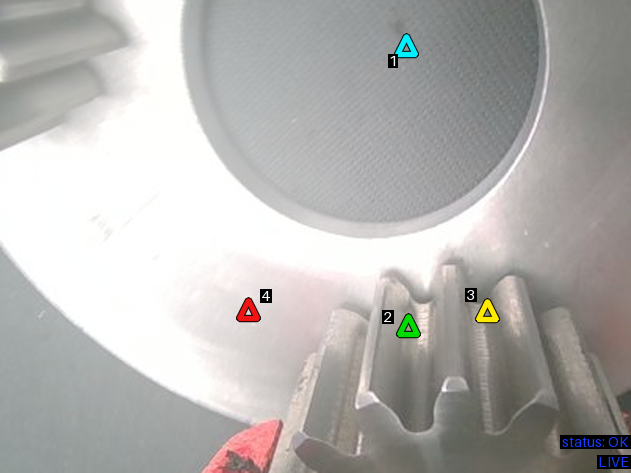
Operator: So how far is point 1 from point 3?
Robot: 4.2 cm
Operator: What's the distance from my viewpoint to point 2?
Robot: 8.7 cm
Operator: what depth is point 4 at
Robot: 10.9 cm
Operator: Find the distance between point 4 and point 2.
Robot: 3.3 cm
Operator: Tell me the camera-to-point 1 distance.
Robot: 9.2 cm
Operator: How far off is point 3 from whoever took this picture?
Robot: 8.9 cm
